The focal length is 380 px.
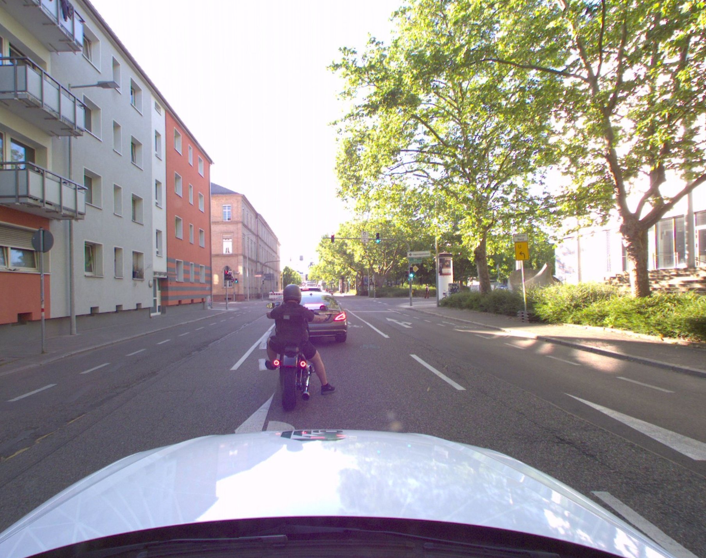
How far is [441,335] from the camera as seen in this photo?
1231 cm

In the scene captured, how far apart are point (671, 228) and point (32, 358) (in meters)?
34.2

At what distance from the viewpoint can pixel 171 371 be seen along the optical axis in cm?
693

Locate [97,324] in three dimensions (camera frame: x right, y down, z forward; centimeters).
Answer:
(-1036, 182, 1409)

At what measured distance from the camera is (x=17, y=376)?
6682 millimetres

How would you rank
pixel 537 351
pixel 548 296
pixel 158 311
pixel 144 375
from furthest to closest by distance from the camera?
1. pixel 158 311
2. pixel 548 296
3. pixel 537 351
4. pixel 144 375

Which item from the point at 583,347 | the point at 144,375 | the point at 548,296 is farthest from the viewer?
the point at 548,296

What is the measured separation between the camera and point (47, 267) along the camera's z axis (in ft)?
36.4

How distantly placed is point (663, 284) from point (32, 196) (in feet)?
81.3

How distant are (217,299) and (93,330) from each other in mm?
34137

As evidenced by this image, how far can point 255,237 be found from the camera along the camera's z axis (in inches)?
2306

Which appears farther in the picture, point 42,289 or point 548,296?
point 548,296

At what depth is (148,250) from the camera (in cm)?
1857

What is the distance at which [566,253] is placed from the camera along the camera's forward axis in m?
35.3

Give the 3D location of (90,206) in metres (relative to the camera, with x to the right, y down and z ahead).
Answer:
(-10.19, -2.77, 13.50)

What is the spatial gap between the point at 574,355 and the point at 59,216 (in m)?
14.7

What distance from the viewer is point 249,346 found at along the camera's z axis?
32.5ft

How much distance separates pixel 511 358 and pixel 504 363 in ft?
2.20

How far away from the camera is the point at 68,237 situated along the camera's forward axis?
12.1 meters

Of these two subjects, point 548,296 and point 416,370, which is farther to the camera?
point 548,296

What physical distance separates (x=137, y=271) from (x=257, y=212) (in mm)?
42449

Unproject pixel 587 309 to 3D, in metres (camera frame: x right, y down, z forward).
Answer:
(7.39, 0.98, 13.18)

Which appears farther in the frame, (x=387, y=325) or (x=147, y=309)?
(x=147, y=309)
